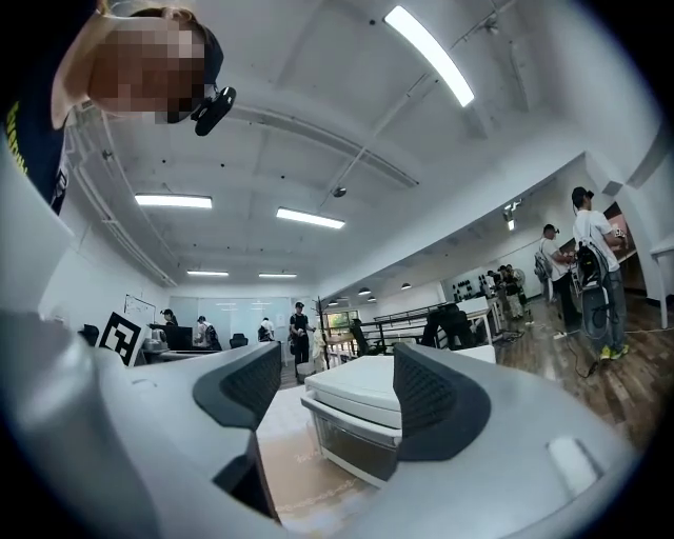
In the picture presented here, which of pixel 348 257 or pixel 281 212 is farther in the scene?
pixel 348 257

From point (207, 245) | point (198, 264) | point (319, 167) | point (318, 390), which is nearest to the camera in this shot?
point (318, 390)

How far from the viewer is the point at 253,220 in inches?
135.83

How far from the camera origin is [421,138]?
1927 mm

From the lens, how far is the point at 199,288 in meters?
4.482

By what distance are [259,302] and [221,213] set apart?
133.59 inches

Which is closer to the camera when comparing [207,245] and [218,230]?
[218,230]

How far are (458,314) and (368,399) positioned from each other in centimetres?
229.5

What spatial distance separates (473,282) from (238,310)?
24.563ft

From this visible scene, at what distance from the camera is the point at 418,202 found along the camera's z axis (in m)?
2.772

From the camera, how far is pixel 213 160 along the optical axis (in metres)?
1.846

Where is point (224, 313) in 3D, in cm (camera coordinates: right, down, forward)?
(-378.3, 159.5, 463.6)

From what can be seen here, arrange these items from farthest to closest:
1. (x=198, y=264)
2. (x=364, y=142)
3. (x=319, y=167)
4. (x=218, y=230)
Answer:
(x=198, y=264)
(x=218, y=230)
(x=319, y=167)
(x=364, y=142)

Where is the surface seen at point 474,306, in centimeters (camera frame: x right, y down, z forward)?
(254.9, 74.9, 233.7)

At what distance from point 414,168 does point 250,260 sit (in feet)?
17.687

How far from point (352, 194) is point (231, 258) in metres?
4.443

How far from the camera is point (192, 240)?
11.714 feet

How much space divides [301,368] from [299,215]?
109.09 inches

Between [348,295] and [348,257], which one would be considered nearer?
[348,257]

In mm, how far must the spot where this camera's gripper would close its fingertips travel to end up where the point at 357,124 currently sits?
2565

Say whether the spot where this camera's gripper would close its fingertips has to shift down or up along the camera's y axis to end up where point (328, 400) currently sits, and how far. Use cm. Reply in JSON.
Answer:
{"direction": "down", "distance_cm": 25.5}

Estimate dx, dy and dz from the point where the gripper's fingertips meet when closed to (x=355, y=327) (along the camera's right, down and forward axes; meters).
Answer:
(0.391, 1.181, 2.935)

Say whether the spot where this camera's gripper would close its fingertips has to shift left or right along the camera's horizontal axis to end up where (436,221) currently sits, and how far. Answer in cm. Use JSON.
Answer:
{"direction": "right", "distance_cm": 179.0}

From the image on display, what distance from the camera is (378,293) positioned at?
547.7cm

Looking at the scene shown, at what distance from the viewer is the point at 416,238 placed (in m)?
2.853

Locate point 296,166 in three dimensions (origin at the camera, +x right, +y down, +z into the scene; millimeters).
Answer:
(-666, -1671, 2367)

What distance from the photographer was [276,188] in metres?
2.736
